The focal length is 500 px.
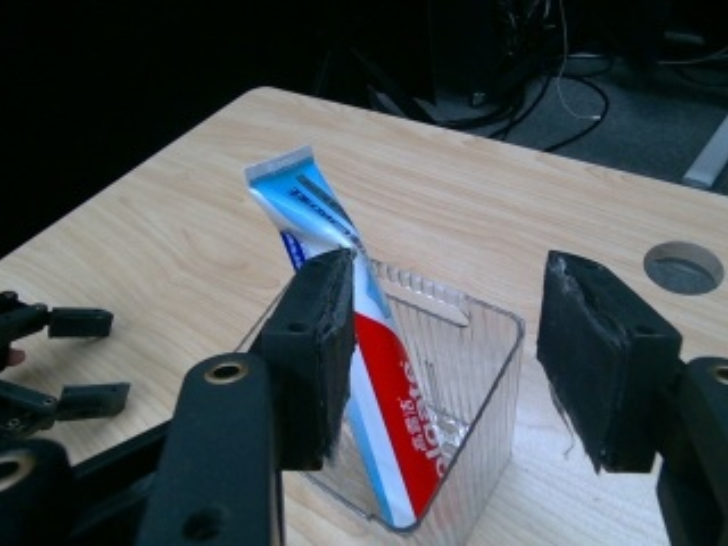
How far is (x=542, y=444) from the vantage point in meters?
0.27

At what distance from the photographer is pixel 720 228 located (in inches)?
13.11

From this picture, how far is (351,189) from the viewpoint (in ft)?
1.52

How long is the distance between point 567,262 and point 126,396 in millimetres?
347

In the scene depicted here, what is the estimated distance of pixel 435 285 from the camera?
0.692ft

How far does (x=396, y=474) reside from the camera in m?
0.21

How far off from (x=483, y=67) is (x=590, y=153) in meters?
0.43

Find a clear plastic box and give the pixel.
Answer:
(481, 365)

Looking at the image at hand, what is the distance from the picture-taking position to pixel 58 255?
0.50 m

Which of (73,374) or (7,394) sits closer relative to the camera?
(7,394)

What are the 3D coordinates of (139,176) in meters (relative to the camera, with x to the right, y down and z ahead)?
(-0.245, -0.107, 0.567)

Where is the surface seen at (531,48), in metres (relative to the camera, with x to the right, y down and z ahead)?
(0.556, -0.744, 1.590)

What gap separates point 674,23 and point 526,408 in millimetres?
1980

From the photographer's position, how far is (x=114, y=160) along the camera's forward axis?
3.113 ft

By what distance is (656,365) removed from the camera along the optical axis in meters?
0.07

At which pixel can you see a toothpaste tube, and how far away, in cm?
(367, 342), 20.5 cm

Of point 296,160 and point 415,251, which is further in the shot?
point 415,251

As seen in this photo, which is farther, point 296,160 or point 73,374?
point 73,374

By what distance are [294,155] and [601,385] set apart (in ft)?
0.59
